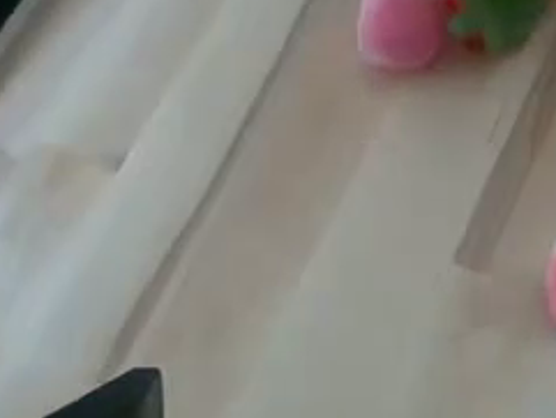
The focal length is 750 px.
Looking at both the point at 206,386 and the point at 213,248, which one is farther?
the point at 213,248

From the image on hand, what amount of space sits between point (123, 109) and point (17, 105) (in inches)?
1.97

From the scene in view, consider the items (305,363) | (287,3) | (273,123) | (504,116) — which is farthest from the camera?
(287,3)

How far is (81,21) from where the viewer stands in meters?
0.33

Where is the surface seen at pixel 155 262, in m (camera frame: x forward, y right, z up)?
(0.268, -0.043, -0.019)

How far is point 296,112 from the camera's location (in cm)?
28.3

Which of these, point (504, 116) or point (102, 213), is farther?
point (102, 213)

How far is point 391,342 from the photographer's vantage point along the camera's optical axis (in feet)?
0.76

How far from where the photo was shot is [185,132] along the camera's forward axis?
29.1 cm

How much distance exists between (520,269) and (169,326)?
11.7cm

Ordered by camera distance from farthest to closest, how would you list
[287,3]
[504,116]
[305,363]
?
[287,3]
[504,116]
[305,363]

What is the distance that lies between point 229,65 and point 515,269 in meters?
0.14

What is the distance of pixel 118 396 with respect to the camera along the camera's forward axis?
0.09 m

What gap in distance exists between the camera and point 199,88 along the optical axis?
299 mm

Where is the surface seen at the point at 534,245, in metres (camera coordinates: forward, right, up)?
(0.234, 0.082, -0.012)

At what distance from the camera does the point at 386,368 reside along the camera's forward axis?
0.748 feet

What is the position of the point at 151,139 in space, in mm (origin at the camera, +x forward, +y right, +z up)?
(294, -49, 26)

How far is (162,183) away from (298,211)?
55mm

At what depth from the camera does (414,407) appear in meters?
0.22

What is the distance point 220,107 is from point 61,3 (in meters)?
0.10

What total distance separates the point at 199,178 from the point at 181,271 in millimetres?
37

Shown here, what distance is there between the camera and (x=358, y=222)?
254 mm

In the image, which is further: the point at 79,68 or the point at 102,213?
the point at 79,68
